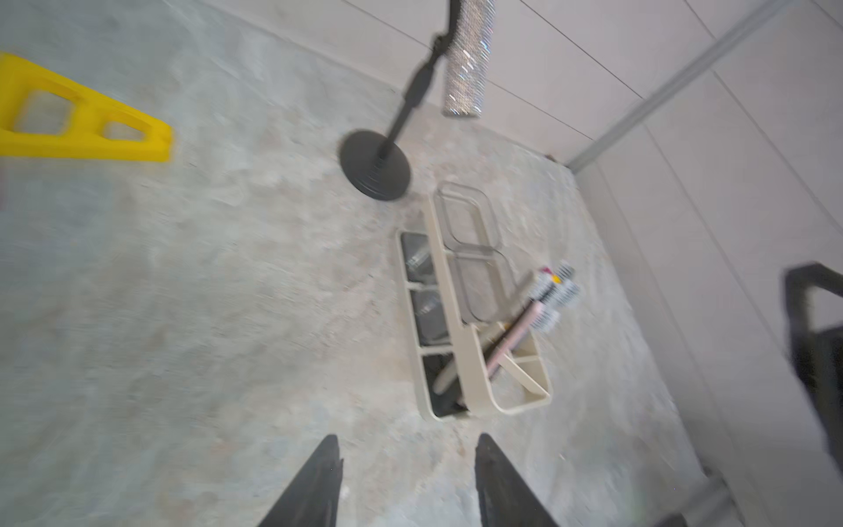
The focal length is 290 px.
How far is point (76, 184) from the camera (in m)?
0.249
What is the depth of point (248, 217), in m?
0.311
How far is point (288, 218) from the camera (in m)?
0.333
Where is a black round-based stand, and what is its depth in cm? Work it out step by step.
Location: (379, 176)
Endpoints: (343, 141), (406, 189)
Apparent size = √((406 - 343)² + (189 - 141)²) = 79 px
True size ≈ 10.7 cm
Distance = focal length · true size / apparent size = 290 · 10.7 / 79 = 39.3 cm
